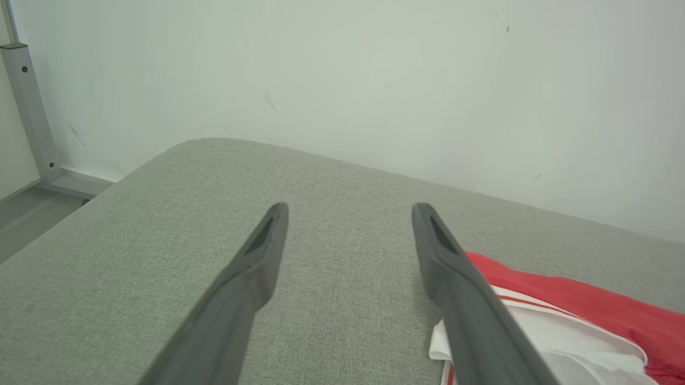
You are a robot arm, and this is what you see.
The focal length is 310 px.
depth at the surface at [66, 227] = 28.3 cm
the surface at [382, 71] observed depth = 55.4 cm
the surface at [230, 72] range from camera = 58.5 cm
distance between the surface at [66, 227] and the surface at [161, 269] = 11.7 cm
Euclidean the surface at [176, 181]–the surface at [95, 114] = 48.6 cm
